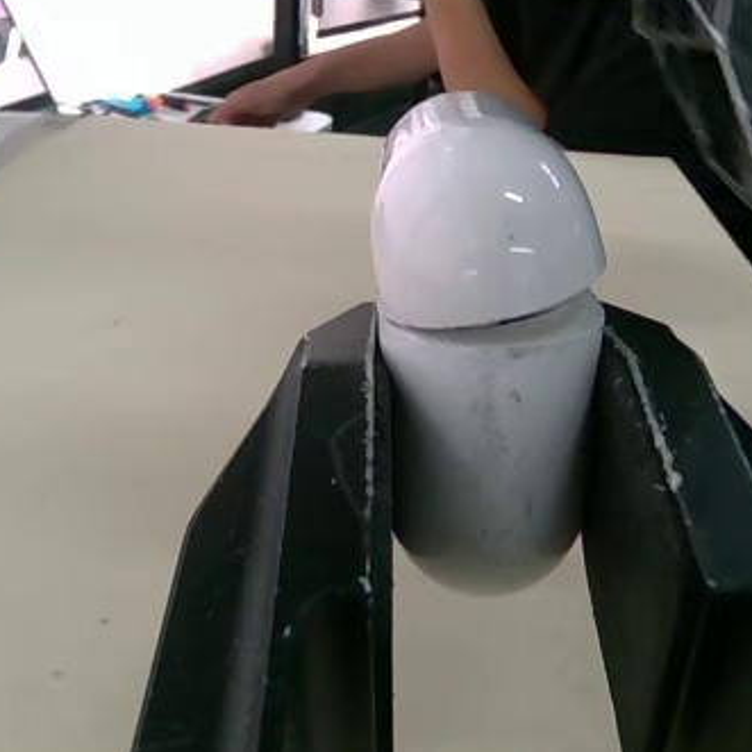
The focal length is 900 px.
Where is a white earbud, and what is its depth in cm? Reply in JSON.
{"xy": [487, 239], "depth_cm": 7.6}
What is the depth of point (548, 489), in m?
0.077
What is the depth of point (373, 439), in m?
0.068
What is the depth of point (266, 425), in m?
0.072
